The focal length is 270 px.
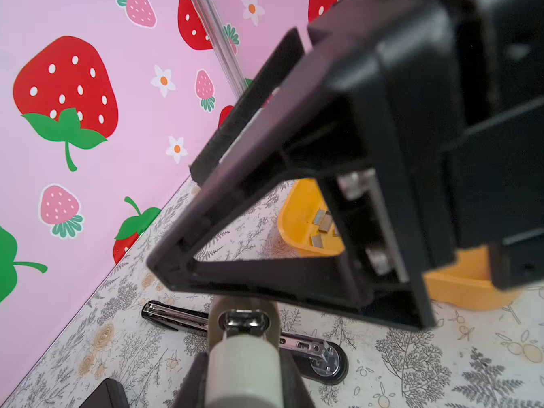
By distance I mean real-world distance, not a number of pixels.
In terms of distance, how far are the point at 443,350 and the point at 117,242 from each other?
22.99 inches

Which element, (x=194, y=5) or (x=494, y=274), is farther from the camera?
(x=194, y=5)

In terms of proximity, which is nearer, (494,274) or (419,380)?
(494,274)

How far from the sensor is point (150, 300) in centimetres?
43.2

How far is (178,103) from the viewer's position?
0.66 meters

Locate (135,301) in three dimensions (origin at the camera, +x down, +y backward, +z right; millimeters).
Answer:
(157, -444, -237)

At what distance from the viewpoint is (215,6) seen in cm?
68.2

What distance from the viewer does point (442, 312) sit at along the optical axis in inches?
11.04

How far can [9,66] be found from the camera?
404 mm

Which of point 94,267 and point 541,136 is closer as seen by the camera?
point 541,136

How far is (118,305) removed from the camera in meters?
0.45

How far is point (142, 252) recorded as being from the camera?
1.726ft

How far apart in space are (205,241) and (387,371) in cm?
26.4

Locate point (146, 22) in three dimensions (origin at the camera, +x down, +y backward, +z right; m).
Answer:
(-0.372, -0.580, -0.279)

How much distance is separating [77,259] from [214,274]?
56.4cm

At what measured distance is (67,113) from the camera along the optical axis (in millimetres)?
472

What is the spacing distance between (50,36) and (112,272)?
41.9 cm
